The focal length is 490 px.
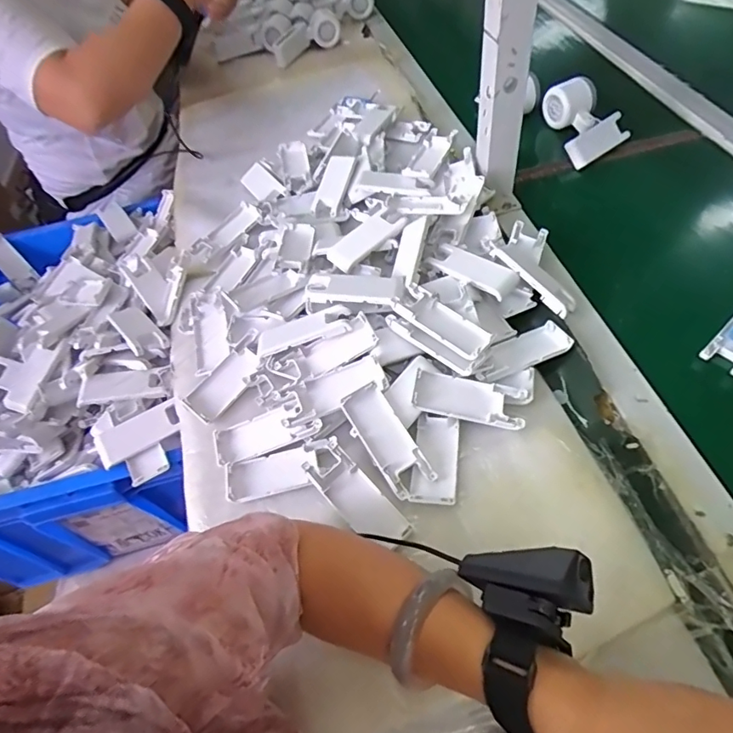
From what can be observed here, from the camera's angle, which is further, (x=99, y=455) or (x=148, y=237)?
(x=148, y=237)

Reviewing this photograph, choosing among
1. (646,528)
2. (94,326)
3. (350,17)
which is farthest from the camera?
(350,17)

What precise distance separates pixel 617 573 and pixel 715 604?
0.222 feet

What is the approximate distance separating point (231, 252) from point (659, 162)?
1.917 ft

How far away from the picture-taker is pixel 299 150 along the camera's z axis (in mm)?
698

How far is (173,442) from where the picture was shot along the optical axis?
535 mm

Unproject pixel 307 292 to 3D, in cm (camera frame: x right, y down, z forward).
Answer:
(-6.3, -7.8, 51.5)

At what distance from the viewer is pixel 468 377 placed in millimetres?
463

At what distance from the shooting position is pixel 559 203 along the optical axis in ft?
2.066

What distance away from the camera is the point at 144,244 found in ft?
2.313

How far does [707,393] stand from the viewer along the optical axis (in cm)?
47.9

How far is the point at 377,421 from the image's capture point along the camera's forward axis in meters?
0.439

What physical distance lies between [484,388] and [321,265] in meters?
0.255

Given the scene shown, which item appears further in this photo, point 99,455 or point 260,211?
point 260,211

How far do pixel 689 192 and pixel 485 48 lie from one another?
1.039 feet

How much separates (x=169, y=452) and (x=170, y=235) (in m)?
0.344

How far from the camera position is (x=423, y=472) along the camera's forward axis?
1.384 ft

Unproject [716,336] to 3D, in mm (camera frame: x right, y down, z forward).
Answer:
(349, -30, 485)

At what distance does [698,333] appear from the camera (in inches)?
19.56

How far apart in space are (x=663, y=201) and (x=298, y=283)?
466 millimetres

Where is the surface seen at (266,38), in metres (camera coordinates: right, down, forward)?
(-0.199, -0.652, 0.967)

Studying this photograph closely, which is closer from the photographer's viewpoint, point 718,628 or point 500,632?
point 500,632

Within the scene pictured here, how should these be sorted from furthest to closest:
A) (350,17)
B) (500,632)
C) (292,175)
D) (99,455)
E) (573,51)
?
(350,17)
(573,51)
(292,175)
(99,455)
(500,632)
